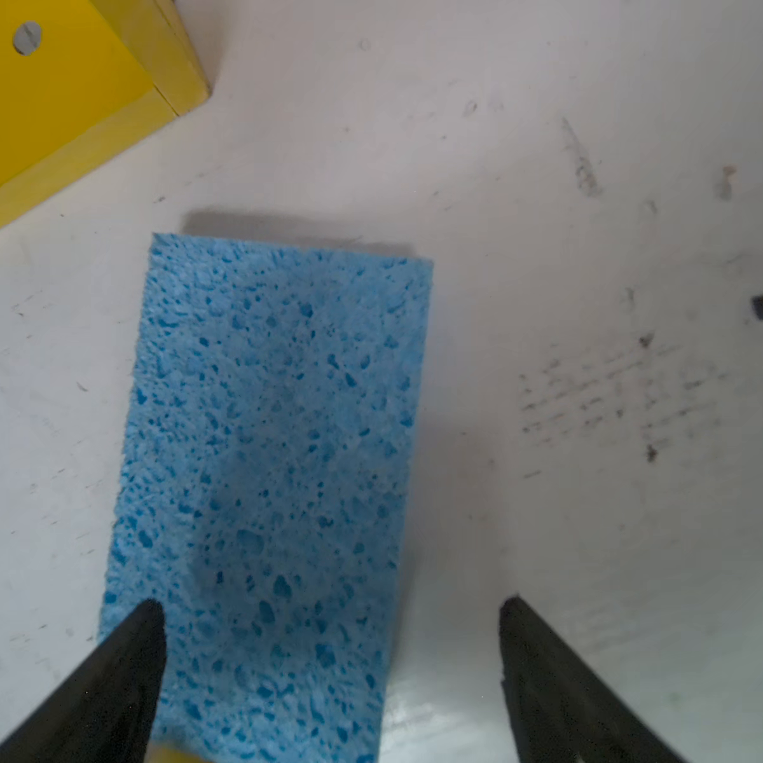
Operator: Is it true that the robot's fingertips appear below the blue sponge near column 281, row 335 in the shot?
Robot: yes
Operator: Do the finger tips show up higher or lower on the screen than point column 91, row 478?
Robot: lower
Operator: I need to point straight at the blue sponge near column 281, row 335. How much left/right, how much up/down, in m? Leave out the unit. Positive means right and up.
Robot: (-0.011, 0.049)
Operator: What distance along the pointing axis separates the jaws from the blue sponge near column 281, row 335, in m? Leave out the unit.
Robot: 0.035
